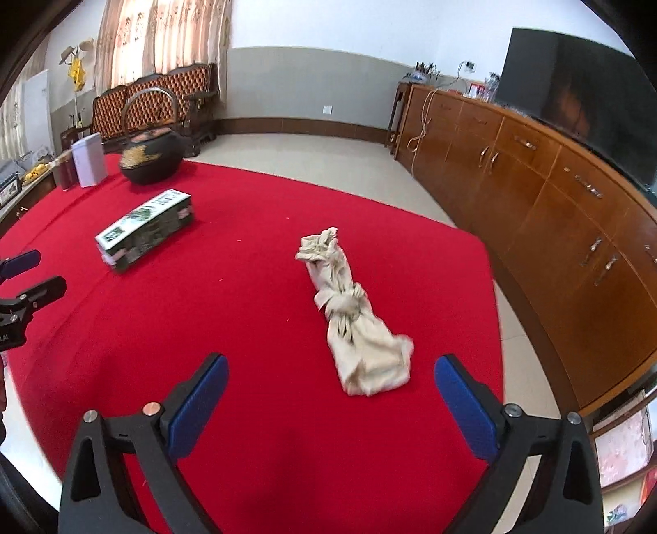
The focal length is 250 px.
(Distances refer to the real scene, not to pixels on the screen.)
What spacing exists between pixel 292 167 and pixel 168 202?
156.1 cm

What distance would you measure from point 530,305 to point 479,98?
145.6 centimetres

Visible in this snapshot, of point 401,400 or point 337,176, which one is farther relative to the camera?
point 337,176

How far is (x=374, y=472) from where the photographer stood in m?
0.128

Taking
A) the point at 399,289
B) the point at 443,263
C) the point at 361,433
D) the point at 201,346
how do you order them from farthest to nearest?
the point at 443,263 → the point at 399,289 → the point at 201,346 → the point at 361,433

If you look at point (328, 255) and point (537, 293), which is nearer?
point (328, 255)

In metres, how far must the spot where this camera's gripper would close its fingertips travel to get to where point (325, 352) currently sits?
0.062

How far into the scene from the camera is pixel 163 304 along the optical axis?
0.649ft

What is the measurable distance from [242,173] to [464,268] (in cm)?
40.0

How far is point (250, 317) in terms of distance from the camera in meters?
0.203

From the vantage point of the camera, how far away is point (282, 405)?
0.511ft

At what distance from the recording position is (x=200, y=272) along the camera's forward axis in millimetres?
232

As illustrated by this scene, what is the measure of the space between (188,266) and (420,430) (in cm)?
26.1

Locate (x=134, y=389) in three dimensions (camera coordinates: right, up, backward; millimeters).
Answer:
(-153, -82, -138)

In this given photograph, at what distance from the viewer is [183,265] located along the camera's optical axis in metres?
0.235

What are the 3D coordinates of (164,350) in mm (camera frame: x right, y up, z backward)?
(-135, -54, -168)

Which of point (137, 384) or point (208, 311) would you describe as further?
point (208, 311)

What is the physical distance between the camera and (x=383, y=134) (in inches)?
90.60

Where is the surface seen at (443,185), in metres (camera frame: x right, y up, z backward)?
(0.707, 0.617, -1.391)

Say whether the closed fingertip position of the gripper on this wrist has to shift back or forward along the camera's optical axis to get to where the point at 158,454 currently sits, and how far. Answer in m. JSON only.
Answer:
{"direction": "back", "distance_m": 0.086}

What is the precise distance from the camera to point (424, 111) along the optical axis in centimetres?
144.4

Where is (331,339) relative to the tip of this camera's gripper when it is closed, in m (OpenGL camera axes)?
(0.000, -0.003, -0.049)

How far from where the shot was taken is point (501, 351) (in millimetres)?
206

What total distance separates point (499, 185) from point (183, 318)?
128.0 cm

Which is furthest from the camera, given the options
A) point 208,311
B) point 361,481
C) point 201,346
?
point 208,311

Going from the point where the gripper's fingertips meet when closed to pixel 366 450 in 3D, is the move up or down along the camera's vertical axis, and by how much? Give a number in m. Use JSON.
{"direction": "down", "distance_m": 0.073}

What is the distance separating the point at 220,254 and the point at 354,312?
16.0cm
